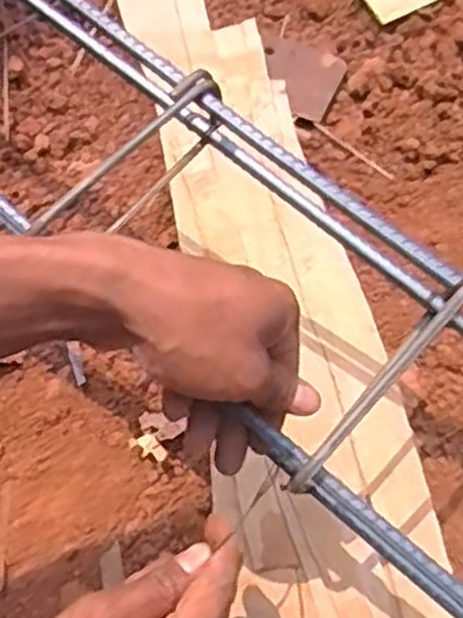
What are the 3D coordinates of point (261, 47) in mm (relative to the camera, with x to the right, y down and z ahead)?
(29, -253, 766)

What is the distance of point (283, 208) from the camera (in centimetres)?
65.0

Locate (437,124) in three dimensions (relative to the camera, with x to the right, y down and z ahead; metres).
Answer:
(0.184, -0.165, 0.712)

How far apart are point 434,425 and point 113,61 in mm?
335

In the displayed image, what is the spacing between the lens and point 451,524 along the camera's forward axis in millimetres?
537

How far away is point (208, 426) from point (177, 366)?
95 millimetres

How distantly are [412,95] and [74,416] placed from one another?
422 mm

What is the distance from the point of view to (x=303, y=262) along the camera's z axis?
62.6cm

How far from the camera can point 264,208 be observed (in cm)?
65.6

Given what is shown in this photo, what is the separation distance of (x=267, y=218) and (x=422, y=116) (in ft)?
0.624

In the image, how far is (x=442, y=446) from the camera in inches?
22.10

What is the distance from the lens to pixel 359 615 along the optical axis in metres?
0.480

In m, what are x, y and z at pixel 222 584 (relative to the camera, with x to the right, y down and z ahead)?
(-0.004, 0.131, 0.385)

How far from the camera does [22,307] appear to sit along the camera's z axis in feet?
1.061

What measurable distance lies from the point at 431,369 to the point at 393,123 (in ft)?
0.856

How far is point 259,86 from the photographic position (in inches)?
29.09

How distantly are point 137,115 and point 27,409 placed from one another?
1.000ft

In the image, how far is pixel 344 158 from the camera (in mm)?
728
